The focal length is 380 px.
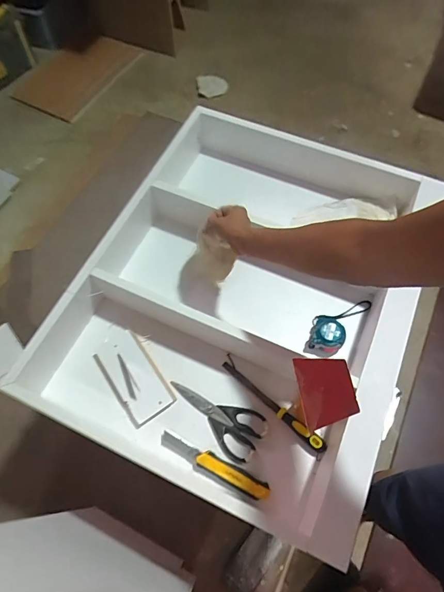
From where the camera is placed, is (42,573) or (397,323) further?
(397,323)

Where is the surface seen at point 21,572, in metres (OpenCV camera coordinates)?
(-0.284, 0.392, 0.542)

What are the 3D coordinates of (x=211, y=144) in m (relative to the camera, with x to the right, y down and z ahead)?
(-0.027, -0.408, 1.028)

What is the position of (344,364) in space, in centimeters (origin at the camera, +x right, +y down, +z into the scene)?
(19.2, 10.7, 59.9)

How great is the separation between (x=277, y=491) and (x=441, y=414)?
0.893m

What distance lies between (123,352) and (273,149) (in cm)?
77.7

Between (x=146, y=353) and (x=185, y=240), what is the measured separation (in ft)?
0.956

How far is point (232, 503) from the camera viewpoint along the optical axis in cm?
59.8

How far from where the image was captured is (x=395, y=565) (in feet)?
3.442

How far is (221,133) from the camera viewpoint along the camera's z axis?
1.031 metres

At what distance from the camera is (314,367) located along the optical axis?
599 mm

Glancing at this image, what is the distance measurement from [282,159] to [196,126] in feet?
1.239

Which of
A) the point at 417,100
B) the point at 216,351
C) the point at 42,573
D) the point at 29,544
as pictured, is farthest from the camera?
the point at 417,100

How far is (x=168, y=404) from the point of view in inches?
29.94

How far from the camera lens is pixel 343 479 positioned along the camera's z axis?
0.613 meters

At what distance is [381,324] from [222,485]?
0.412 metres

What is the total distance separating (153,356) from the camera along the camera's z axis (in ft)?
2.700

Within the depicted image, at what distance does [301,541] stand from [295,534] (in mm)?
12

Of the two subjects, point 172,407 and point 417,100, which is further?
point 417,100

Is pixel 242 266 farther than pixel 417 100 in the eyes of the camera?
No

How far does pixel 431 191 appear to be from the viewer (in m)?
0.844

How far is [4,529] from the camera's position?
629mm

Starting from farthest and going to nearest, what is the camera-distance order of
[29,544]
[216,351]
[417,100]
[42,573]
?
[417,100] → [216,351] → [29,544] → [42,573]
